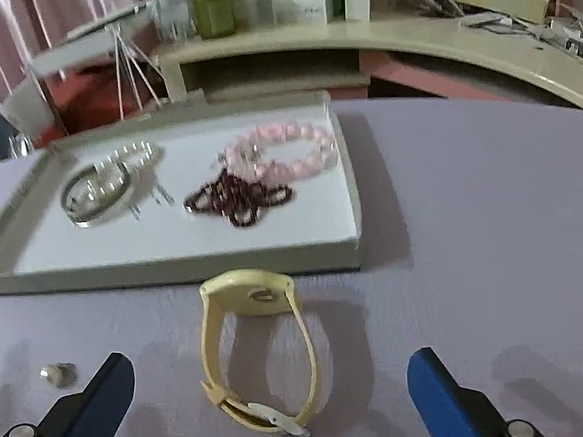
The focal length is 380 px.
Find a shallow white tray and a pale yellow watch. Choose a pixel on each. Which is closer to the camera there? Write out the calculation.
Shallow white tray: pixel (33, 251), depth ≈ 27.5 cm
Pale yellow watch: pixel (247, 292), depth ≈ 17.8 cm
Comparison: 17.8 < 27.5
Closer: pale yellow watch
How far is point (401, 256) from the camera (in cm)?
21.6
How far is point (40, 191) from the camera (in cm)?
32.5
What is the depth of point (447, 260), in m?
0.21
